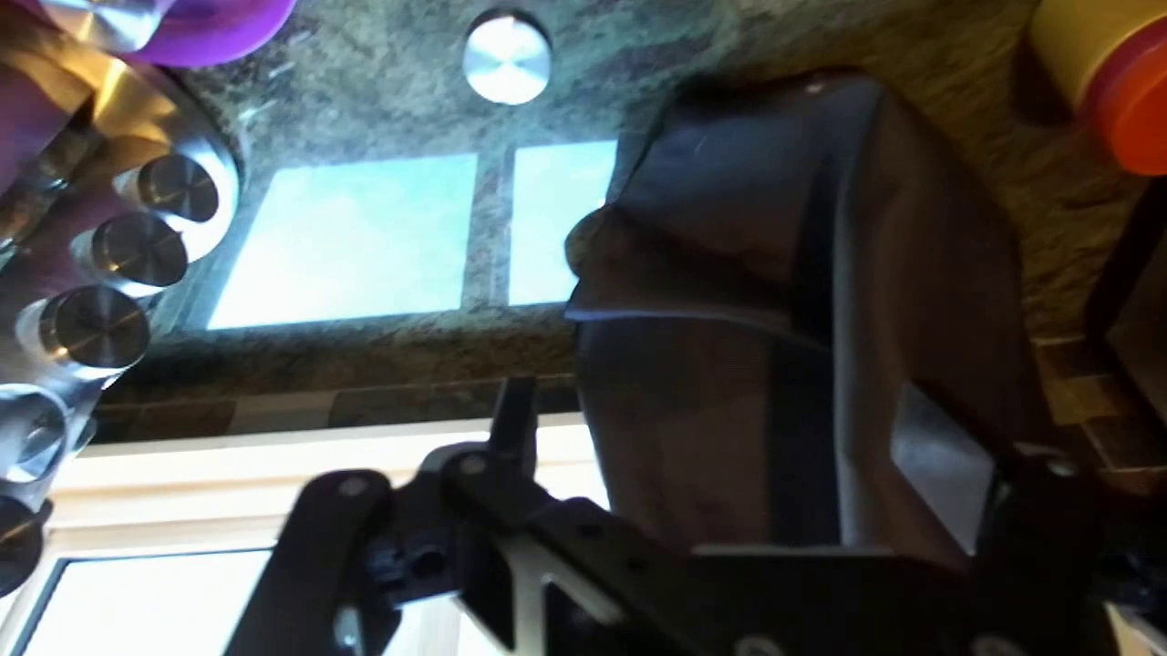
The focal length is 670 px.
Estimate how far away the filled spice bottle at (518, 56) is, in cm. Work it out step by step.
Real size: about 4.4 cm
Edges: (463, 51), (552, 60)
Apparent size = sqrt((552 - 463)^2 + (60 - 51)^2) = 89 px
Distance = focal length * real size / apparent size = 670 * 4.4 / 89 = 33.1 cm
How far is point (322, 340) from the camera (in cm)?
63.3
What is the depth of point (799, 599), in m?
0.088
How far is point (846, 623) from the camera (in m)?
0.084
